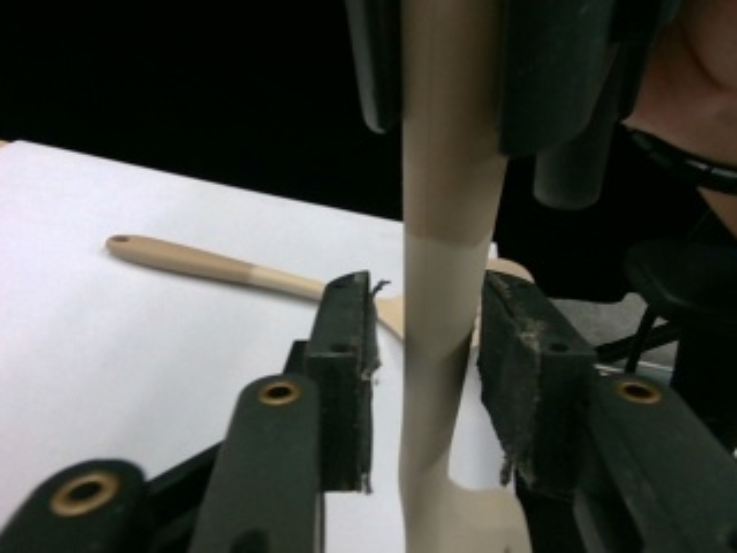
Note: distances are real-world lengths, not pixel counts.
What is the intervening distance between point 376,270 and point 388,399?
138 millimetres

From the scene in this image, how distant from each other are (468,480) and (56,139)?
139.5cm

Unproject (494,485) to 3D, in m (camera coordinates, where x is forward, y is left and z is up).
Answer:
(0.286, -0.073, -0.121)

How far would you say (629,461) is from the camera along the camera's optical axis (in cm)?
5.9

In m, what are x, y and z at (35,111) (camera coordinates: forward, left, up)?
(1.253, 0.819, 0.406)

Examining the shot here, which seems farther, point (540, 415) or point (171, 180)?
point (171, 180)

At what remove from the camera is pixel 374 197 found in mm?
1222

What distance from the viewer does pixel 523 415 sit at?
8.1 centimetres

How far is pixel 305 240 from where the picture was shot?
0.453m

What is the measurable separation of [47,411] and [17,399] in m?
0.020

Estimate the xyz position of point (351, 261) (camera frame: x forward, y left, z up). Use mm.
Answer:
(437, 15, 13)

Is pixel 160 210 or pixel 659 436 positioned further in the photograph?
pixel 160 210

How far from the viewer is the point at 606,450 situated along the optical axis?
2.54 inches

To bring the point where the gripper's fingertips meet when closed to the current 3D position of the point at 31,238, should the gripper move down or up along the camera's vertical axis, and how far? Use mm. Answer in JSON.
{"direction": "up", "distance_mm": 38}

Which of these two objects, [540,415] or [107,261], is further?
[107,261]

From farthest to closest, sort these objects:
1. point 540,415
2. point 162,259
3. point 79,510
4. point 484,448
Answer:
point 162,259 → point 484,448 → point 540,415 → point 79,510

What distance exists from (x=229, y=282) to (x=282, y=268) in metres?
0.046

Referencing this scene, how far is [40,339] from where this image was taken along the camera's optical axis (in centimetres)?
32.3

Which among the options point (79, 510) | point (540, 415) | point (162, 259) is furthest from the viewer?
point (162, 259)

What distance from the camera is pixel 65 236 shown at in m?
0.411

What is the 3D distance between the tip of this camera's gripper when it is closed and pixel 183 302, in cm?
29.6

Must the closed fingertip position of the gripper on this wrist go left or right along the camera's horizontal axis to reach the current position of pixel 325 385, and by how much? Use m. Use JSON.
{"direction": "left", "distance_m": 0.020}

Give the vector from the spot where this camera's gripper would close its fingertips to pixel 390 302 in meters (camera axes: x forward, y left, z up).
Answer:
(0.273, -0.003, -0.013)

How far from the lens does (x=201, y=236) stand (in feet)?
1.434

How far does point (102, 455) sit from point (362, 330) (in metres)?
0.243

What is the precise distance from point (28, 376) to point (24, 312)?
6.1 cm

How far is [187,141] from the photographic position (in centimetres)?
122.7
